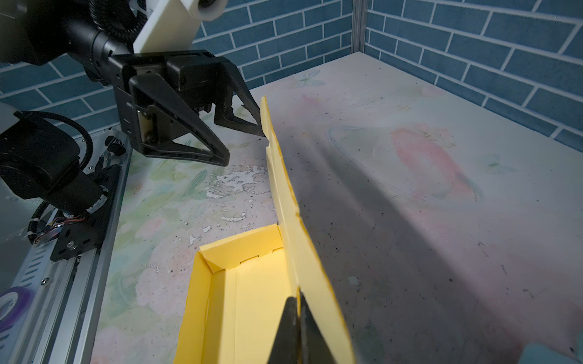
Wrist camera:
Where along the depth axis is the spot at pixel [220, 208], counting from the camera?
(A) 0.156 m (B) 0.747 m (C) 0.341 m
(C) 0.341 m
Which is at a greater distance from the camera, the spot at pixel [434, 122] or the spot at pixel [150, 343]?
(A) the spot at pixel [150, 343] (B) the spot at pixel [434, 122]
(B) the spot at pixel [434, 122]
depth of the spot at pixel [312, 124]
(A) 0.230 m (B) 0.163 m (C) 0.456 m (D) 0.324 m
(C) 0.456 m
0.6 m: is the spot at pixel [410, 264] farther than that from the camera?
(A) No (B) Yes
(A) No
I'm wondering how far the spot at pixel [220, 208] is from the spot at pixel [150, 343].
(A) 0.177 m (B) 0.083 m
(A) 0.177 m
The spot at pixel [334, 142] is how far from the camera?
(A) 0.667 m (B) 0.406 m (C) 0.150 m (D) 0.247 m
(B) 0.406 m
